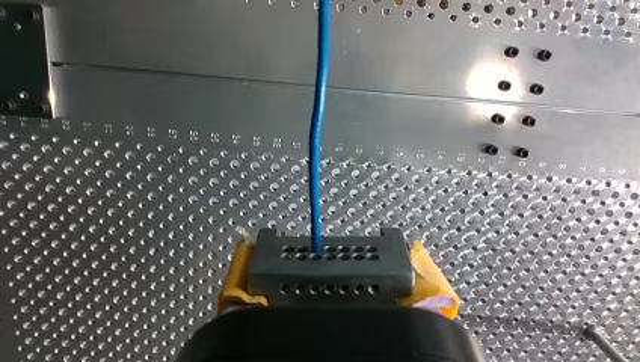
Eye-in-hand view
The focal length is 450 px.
In this picture, how far from the camera is the point at 160,199?
Close to 0.455m.
Depth reading at the point at 329,125?
It's 0.434m away.
In the actual world, the point at 246,73 is how far from the point at 160,199?
The distance is about 0.154m.
How far is the point at 283,124 from where the picture was taken?
Around 0.433m.
Tell me how far into the scene the point at 565,46 sits, measured from the camera.
0.413m or so.
closest to cam between the point at 227,71 and the point at 17,279?
Looks like the point at 227,71.
Looking at this photo, what's the depth of the point at 246,73?
0.418m.
